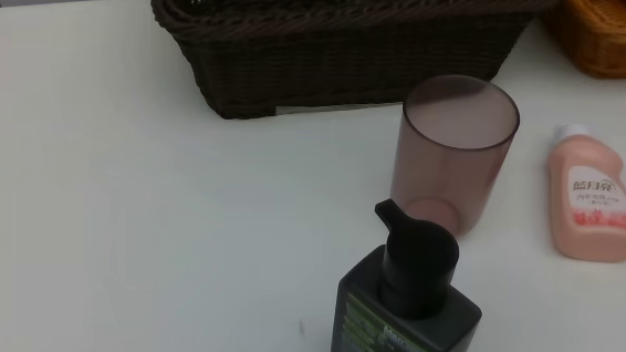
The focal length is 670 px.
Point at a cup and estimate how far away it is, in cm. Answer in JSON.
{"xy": [456, 153], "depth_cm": 40.7}
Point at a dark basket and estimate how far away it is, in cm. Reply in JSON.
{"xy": [352, 47], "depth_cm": 51.0}
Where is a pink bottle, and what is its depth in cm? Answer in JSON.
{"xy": [593, 196], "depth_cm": 47.3}
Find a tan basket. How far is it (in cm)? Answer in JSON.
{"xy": [612, 35], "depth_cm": 55.9}
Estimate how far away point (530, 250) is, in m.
0.493
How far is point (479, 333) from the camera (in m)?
0.447
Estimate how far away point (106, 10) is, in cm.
66.8
